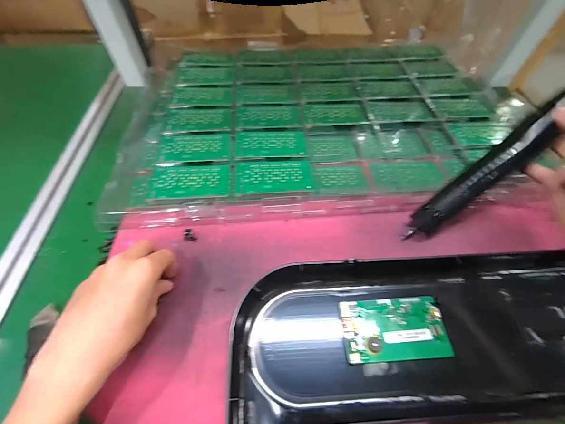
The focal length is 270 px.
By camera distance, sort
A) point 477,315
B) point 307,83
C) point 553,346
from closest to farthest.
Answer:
point 553,346 < point 477,315 < point 307,83

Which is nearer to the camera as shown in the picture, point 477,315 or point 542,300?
point 542,300

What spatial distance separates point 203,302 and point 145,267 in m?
0.09

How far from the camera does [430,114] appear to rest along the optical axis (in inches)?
18.17

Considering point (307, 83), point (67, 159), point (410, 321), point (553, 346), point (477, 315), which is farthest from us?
point (307, 83)

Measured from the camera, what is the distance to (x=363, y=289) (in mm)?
311

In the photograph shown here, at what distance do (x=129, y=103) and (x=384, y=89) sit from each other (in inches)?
19.48

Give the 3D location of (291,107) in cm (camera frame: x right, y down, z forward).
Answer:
(1.6, -18.5, 47.3)

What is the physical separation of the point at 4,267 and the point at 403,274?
51.7 centimetres

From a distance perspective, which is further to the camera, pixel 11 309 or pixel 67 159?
pixel 67 159

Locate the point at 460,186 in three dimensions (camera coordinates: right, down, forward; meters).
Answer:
(0.208, -0.030, 0.314)

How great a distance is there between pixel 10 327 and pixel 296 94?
0.52m

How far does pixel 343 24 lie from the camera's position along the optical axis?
1614 mm

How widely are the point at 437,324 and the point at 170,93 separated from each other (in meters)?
0.54

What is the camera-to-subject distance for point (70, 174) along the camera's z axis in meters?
0.42

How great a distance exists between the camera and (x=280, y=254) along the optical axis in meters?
0.35

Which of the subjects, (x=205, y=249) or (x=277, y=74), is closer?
(x=205, y=249)

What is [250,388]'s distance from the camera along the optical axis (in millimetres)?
253

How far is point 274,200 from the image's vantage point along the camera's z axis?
1.188ft

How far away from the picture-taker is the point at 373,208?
36.4cm

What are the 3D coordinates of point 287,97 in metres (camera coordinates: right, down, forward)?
(0.008, -0.212, 0.493)

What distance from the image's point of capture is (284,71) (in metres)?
0.54

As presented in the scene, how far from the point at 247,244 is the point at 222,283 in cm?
5.7
